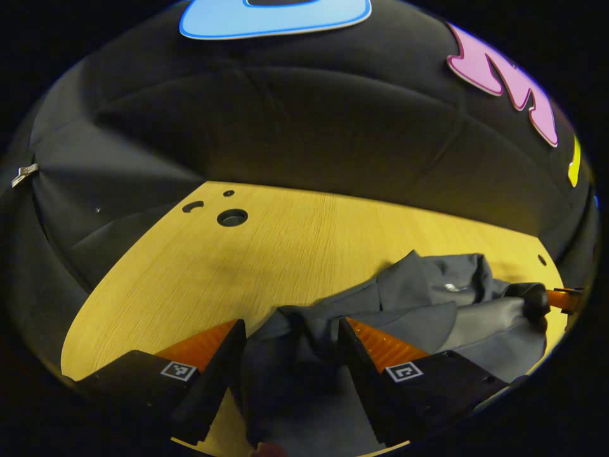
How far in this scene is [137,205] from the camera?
0.325 meters

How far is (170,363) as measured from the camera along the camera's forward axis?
0.057m

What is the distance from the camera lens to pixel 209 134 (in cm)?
30.9

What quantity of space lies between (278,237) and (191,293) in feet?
0.504

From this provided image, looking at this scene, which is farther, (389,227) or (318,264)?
(389,227)

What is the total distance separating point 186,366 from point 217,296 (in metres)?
0.158

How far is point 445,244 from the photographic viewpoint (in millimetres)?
316

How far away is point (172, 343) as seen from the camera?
14.4 centimetres

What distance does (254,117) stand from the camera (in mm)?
277

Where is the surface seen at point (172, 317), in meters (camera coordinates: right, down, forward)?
(-0.146, 0.113, 0.171)

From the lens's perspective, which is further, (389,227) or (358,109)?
(389,227)

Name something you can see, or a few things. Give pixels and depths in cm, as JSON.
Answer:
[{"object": "grey garment", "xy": [433, 311], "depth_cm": 17.8}, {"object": "wooden table", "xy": [243, 266], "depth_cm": 24.9}]

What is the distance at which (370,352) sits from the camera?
3.45 inches

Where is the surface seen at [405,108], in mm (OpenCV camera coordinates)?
(152, -200, 221)

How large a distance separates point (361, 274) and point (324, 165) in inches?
9.04

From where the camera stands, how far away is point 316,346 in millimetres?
158

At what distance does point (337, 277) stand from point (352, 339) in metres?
0.140

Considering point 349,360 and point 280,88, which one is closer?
point 349,360
